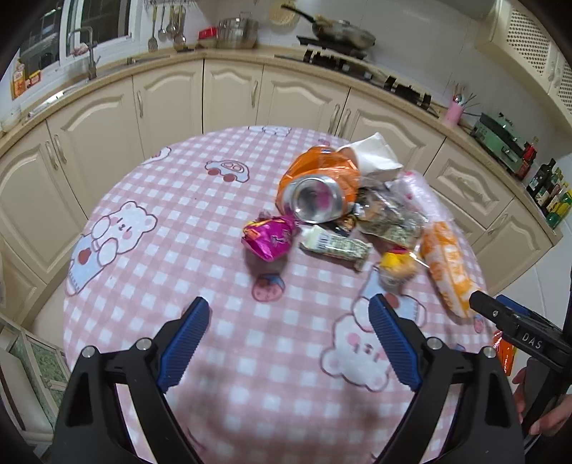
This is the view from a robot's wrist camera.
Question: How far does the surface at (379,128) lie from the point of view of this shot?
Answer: roughly 72.2cm

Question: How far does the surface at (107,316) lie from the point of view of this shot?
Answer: roughly 13.6cm

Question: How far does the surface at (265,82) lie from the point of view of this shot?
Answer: roughly 80.8cm

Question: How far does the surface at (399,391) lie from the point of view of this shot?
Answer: roughly 14.2cm

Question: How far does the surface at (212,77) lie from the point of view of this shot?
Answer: roughly 88.8cm

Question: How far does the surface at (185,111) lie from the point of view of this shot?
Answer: roughly 97.4cm

